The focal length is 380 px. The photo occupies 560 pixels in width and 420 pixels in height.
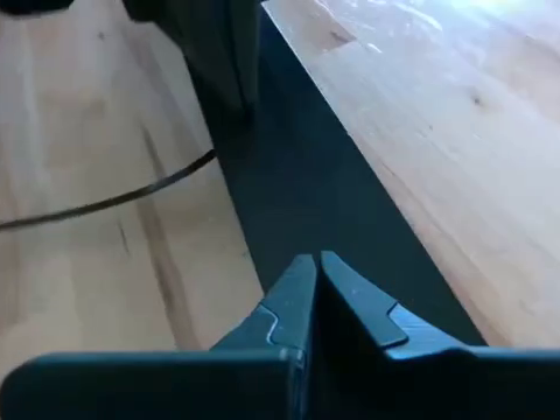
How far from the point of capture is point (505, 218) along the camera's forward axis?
0.495ft

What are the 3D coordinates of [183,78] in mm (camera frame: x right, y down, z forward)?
(-57, -79, 225)

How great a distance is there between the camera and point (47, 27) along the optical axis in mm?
277

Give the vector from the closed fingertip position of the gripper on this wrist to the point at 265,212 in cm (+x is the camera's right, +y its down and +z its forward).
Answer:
(-1.7, -1.8, 3.6)

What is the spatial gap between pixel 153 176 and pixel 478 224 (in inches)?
5.82

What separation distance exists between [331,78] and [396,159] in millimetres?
66

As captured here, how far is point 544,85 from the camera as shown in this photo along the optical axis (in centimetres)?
18.7

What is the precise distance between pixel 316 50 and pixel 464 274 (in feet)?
0.505

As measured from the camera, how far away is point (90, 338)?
0.144m

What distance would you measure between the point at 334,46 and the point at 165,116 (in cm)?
10.8

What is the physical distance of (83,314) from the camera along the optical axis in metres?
0.150

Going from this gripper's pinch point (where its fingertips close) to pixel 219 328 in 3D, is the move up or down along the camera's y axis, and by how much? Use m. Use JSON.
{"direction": "down", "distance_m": 0.025}

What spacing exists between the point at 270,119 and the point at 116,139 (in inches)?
3.49

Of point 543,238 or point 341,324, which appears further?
point 543,238

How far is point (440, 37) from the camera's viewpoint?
0.705 feet

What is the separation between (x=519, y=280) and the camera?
137 mm

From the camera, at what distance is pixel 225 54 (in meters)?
0.155

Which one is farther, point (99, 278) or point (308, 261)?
point (99, 278)

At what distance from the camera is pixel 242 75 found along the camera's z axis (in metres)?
0.162

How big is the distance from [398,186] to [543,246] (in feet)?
0.196

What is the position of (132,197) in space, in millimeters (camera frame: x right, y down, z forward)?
(-70, -6, 178)

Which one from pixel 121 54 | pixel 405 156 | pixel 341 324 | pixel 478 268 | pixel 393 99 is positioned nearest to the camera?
pixel 341 324

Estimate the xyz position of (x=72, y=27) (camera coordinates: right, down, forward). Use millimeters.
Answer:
(-150, -133, 273)

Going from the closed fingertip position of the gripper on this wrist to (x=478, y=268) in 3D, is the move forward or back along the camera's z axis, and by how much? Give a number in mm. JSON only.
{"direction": "forward", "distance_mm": 32}

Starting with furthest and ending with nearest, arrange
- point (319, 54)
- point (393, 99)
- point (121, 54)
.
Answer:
point (121, 54) > point (319, 54) > point (393, 99)

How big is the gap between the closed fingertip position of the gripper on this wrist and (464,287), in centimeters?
6.5

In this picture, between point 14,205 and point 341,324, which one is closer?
point 341,324
